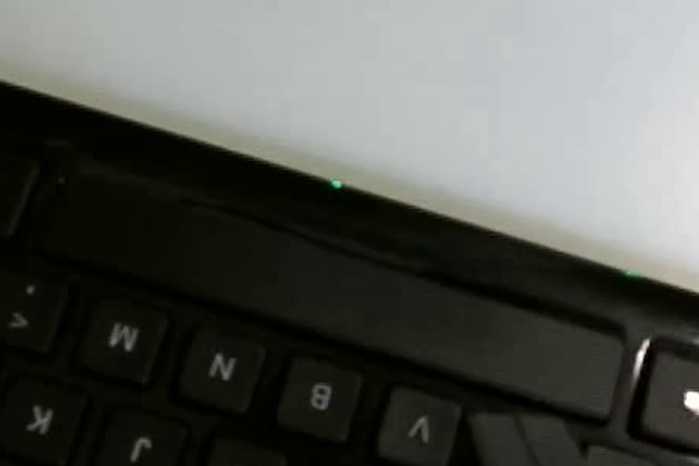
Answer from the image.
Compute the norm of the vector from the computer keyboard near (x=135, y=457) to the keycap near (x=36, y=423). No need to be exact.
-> 2cm
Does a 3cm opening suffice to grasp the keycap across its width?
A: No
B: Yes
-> B: Yes
